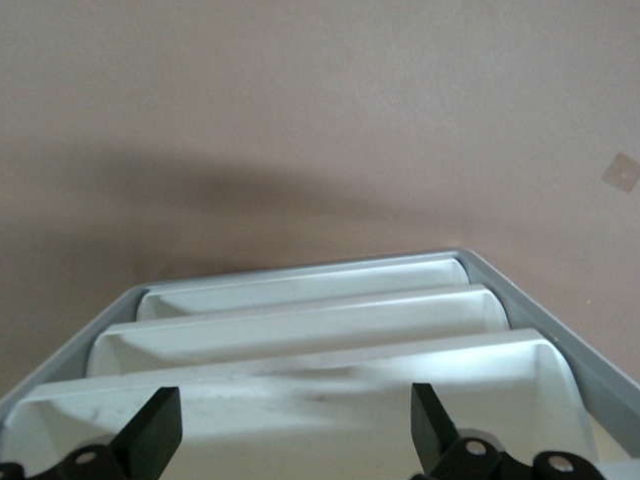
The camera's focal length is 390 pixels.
In this picture, how far from the camera is the surface at (446, 206)?
(A) 14.6 centimeters (B) 31.4 centimeters (C) 67.5 centimeters
B

For the log: distance between the surface at (408, 331) and the surface at (532, 109)?
(A) 11.5 centimeters (B) 19.3 centimeters (C) 32.4 centimeters (D) 6.9 centimeters
B

What's the depth to the surface at (408, 331)?
(A) 17.4 centimeters (B) 12.2 centimeters (C) 24.7 centimeters
C

